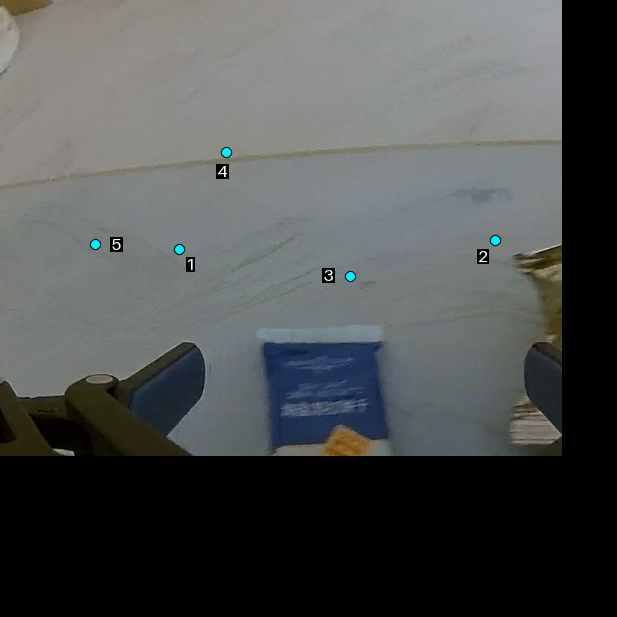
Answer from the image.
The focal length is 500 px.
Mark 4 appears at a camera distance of 29.2 centimetres.
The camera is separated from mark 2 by 23.1 centimetres.
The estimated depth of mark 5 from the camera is 25.4 centimetres.
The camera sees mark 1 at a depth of 24.5 centimetres.
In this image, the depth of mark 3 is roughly 22.6 centimetres.
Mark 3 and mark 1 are 8.5 centimetres apart.
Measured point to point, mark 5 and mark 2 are 20.7 centimetres apart.
